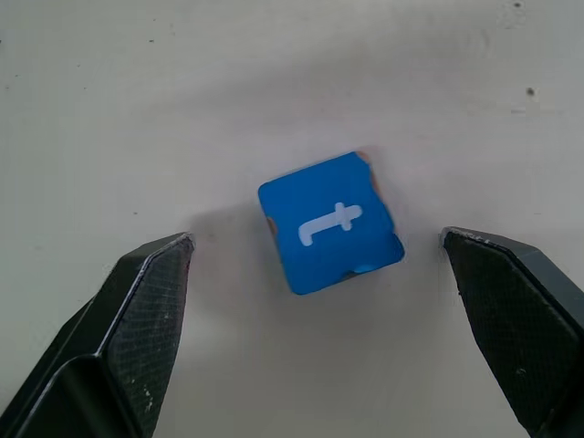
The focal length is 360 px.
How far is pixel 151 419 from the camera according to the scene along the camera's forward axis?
0.069 meters

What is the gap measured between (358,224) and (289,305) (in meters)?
0.031

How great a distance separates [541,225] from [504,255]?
43 mm

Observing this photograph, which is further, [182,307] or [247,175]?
[247,175]

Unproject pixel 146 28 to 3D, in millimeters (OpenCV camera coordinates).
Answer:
(-46, -62, 117)

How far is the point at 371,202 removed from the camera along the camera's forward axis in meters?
0.099

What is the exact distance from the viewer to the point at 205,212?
0.360 feet

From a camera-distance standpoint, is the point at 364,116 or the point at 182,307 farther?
the point at 364,116

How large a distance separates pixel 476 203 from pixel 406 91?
0.040 metres

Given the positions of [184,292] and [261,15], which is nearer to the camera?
[184,292]

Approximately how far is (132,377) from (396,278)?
72 millimetres

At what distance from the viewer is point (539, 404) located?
2.55 inches

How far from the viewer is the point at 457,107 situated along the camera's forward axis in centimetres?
11.0

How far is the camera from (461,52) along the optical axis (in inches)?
4.39

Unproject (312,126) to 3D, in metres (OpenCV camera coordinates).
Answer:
(0.008, -0.029, 0.112)

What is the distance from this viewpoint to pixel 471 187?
106 mm

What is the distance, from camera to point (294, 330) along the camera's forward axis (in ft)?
0.338

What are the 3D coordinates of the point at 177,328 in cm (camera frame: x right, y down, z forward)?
(-2.6, 2.7, 8.6)

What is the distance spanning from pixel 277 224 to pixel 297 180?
0.013 m

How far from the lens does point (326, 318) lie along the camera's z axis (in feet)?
0.337

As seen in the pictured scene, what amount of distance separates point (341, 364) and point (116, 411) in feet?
0.193
